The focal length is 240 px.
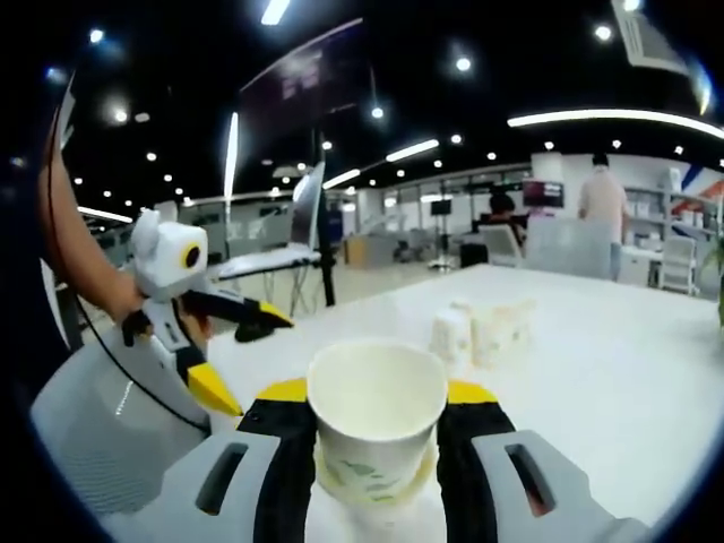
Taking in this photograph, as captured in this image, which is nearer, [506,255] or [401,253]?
[506,255]

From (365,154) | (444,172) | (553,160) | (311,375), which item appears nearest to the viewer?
(311,375)

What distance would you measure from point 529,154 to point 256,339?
570.0 centimetres

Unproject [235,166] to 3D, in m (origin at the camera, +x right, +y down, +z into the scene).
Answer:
(-3.139, -2.479, 4.436)

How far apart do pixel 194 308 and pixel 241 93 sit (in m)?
0.925

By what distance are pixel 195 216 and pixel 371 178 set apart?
5.103 metres

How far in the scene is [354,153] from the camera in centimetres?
483.4

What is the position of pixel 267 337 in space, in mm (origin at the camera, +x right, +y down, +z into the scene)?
(-230, 136, 475)

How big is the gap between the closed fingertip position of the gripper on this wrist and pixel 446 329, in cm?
21.0

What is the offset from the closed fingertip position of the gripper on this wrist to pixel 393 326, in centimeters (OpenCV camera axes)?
(3.2, 5.6, 38.4)

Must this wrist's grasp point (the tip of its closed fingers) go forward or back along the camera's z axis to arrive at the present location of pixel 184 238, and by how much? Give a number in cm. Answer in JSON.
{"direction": "forward", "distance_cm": 3.9}

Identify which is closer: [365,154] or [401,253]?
[365,154]

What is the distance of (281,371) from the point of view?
0.346 meters

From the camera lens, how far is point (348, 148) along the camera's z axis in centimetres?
457.8

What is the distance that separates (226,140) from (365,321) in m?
4.479

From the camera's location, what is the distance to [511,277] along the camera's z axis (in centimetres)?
86.3

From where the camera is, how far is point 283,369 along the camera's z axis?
0.353 m

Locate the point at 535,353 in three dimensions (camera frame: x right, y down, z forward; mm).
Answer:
(279, 135, 327)

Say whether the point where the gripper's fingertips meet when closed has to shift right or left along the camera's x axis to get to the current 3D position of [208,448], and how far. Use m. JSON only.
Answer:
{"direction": "left", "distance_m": 0.065}

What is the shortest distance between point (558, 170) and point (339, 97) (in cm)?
515.0

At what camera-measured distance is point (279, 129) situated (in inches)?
23.70

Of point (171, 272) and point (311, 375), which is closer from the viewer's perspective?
point (311, 375)

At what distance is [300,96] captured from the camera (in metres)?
0.539

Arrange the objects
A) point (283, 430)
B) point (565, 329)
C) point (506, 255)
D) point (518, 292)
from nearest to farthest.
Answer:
1. point (283, 430)
2. point (565, 329)
3. point (518, 292)
4. point (506, 255)

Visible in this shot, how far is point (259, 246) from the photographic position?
5.966 m

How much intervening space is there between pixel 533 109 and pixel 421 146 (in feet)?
7.458

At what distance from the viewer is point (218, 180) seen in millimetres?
4884
